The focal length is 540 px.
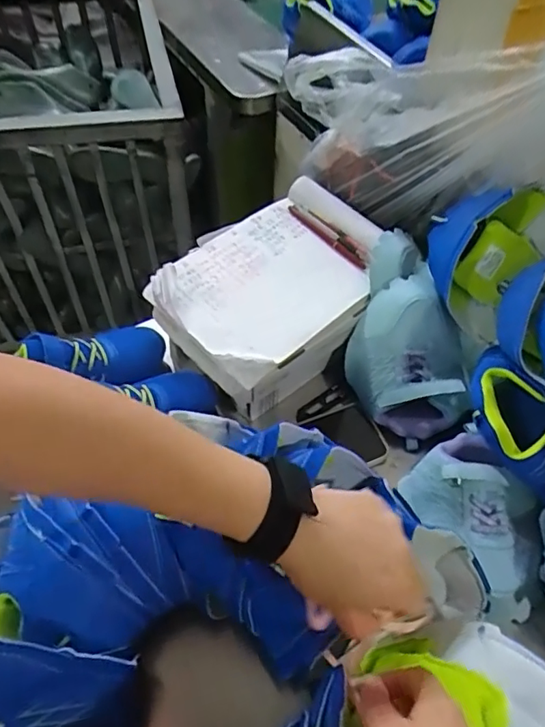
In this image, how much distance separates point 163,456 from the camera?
0.973ft

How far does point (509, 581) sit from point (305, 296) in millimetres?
359

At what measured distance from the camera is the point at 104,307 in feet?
4.726

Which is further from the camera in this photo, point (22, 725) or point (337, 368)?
point (337, 368)

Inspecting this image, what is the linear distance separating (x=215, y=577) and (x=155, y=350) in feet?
1.050

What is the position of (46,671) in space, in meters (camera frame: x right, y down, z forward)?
(-0.150, 0.205, 0.357)

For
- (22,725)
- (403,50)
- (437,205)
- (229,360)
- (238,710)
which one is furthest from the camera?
(403,50)

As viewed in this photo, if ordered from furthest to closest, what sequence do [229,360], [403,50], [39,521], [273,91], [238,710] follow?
[273,91]
[403,50]
[238,710]
[229,360]
[39,521]

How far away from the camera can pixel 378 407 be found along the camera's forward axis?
61.4 cm

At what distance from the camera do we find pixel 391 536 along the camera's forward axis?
0.342 m

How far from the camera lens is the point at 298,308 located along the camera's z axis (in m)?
0.615

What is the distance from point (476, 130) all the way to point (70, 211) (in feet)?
2.766

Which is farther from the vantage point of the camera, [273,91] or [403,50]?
[273,91]

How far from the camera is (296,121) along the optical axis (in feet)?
3.754

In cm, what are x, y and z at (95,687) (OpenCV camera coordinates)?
(-12.8, 23.4, 38.8)

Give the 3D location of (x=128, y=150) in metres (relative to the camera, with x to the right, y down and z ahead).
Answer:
(-0.276, -0.409, 1.032)

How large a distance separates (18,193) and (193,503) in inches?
40.74

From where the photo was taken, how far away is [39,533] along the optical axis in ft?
1.378

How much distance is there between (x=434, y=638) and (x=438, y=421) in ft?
0.775

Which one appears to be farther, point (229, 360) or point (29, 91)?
point (29, 91)

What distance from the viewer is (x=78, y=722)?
38.6 centimetres

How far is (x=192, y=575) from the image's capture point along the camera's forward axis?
0.443 metres

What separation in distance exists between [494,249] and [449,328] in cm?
10.0
